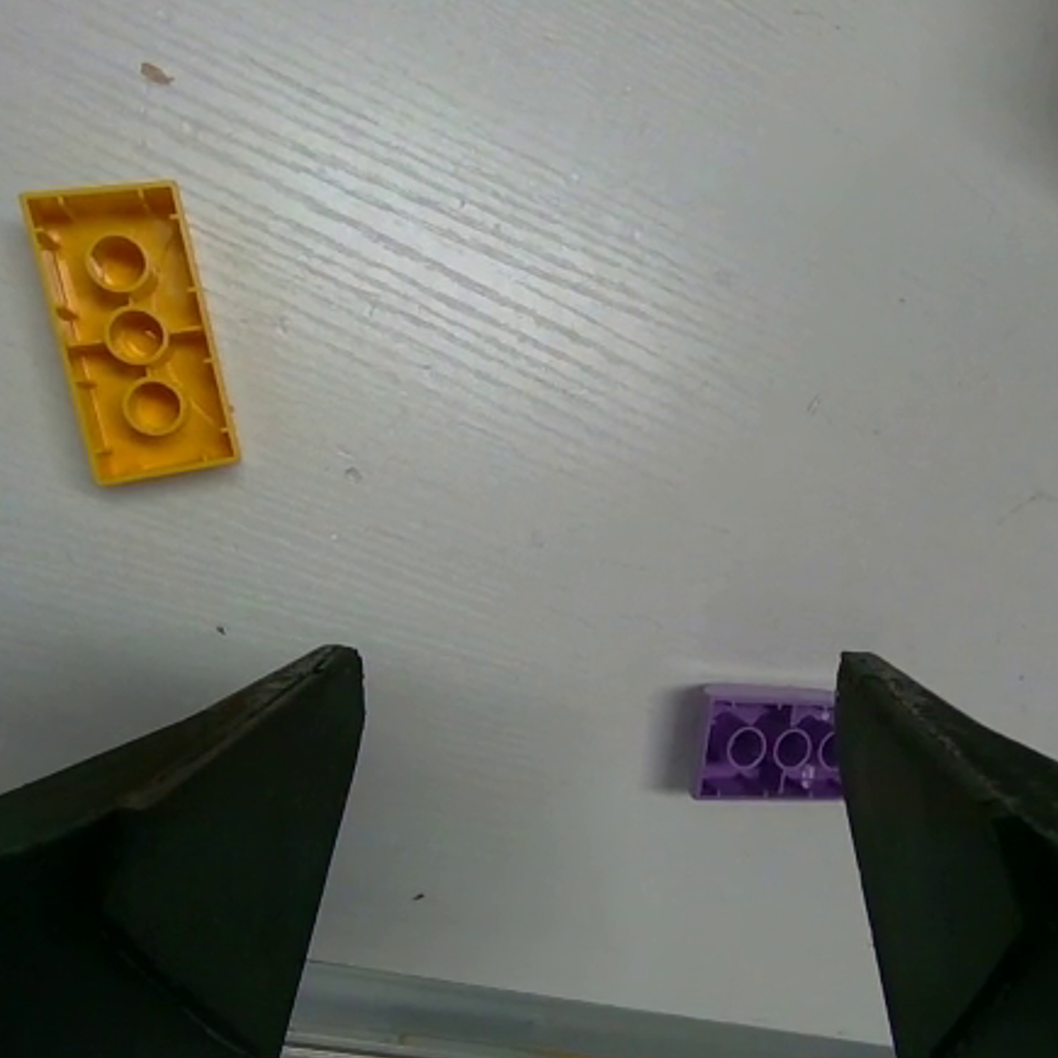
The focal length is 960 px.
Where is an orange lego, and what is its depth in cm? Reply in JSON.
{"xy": [115, 251], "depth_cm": 21.2}
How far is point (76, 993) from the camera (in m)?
0.074
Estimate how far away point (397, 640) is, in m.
0.264
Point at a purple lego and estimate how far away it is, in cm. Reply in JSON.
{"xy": [769, 738], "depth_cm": 28.9}
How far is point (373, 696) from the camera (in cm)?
26.4
